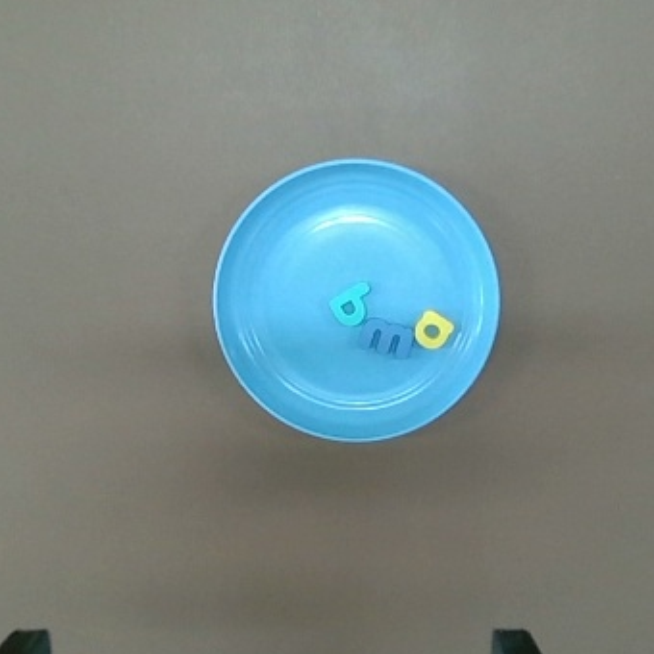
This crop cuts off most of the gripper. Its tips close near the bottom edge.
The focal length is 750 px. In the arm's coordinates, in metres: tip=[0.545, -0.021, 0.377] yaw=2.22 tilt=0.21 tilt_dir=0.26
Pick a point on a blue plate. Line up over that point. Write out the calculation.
Blue plate: at (356, 283)
Where the gripper would land: (348, 304)
Error right in the picture: about 0.006 m
Error up in the picture: about 0.014 m
Picture right, in the arm's axes = (cos(yaw), sin(yaw)) = (cos(2.22), sin(2.22)) = (-0.605, 0.797)
Picture up, in the arm's axes = (-sin(yaw), cos(yaw)) = (-0.797, -0.605)
Move = error right * picture right + error up * picture up = 0.006 * (-0.605, 0.797) + 0.014 * (-0.797, -0.605) = (-0.015, -0.004) m
New position = tip + move = (0.545, -0.021) + (-0.015, -0.004) = (0.530, -0.025) m
Distance to move = sqrt((-0.015)^2 + (-0.004)^2) = 0.016 m
Lined up to begin with (within 0.02 m)? 0.016 < 0.02, so yes
